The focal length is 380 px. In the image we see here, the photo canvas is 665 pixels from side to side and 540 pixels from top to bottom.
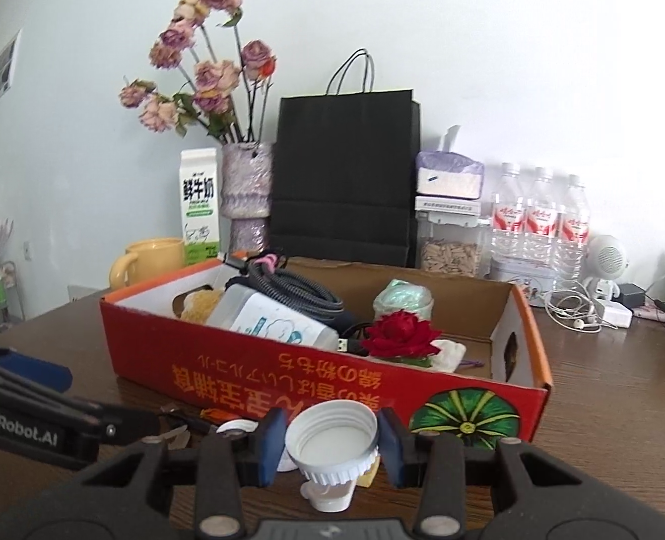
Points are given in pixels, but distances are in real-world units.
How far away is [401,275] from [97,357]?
335mm

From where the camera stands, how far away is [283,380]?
0.21 meters

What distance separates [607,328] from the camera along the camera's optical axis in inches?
17.76

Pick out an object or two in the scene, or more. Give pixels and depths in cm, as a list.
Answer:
- red box [457, 402]: 17.2 cm
- big white cap [331, 441]: 13.0 cm

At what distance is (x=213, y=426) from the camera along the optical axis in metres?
0.22

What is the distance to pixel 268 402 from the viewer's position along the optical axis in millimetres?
220

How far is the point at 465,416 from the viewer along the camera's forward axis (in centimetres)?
17.2

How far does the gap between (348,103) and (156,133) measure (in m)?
0.58

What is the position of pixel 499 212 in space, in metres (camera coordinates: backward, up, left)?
(-0.603, 0.107, -0.288)

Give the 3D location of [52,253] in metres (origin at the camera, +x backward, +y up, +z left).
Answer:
(-1.187, 0.115, 1.107)

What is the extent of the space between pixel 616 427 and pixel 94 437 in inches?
13.78

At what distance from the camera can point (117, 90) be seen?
0.92 m

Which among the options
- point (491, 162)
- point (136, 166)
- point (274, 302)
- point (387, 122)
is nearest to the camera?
point (274, 302)

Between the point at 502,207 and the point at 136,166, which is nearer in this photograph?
the point at 502,207

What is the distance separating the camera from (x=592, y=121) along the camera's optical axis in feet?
1.79

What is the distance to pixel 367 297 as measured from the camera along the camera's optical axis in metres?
0.42

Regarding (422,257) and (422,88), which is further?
(422,88)

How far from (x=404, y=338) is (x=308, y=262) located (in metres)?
0.20
